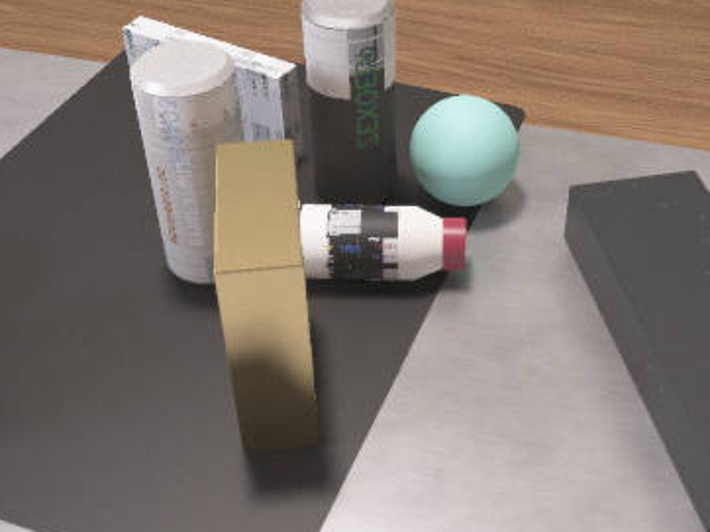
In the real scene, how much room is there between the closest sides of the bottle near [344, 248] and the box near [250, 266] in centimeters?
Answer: 1.5 cm
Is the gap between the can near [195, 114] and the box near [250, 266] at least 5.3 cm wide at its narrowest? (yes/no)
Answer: No
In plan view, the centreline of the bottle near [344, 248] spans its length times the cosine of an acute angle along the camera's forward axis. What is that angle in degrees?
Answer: 84°
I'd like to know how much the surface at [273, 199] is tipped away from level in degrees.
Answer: 0°
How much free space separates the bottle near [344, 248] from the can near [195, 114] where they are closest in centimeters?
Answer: 2.9 cm
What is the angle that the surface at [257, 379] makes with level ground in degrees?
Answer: 90°
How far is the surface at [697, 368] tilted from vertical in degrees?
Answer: 90°
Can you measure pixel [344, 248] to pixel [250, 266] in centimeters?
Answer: 14.5 cm
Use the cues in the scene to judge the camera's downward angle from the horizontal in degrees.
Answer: 42°
